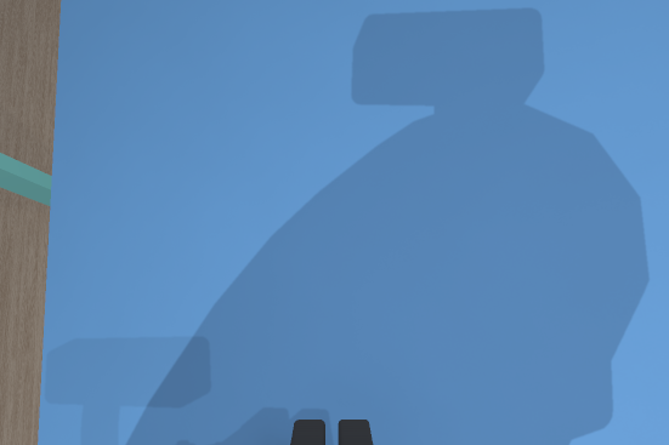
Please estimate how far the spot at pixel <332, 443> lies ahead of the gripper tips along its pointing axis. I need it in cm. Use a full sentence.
The gripper's remaining advance to be level with the spot at pixel <332, 443> is 2.8 centimeters.
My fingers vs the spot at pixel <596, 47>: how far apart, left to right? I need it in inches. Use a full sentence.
The lateral shift required before the jaws line up with the spot at pixel <596, 47> is 4.3 inches to the right.
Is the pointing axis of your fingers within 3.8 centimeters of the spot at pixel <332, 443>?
Yes
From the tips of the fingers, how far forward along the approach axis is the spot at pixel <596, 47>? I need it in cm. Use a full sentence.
The fingertips would come level with the spot at pixel <596, 47> after a forward move of 5.0 centimeters.
